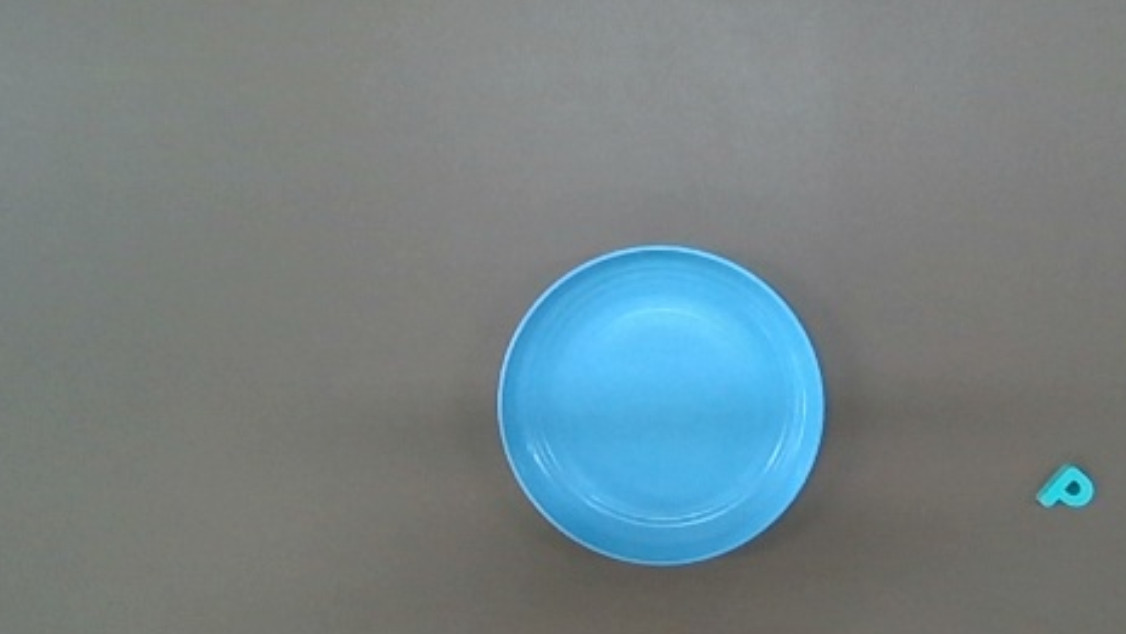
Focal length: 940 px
Q: Not the length, the width: how wide is the blue plate (metres)? Roughly is fine. Leave out the unit.
A: 0.20
Q: distance from camera to the blue plate (metres)? Roughly is fine. Leave out the unit.
A: 0.59
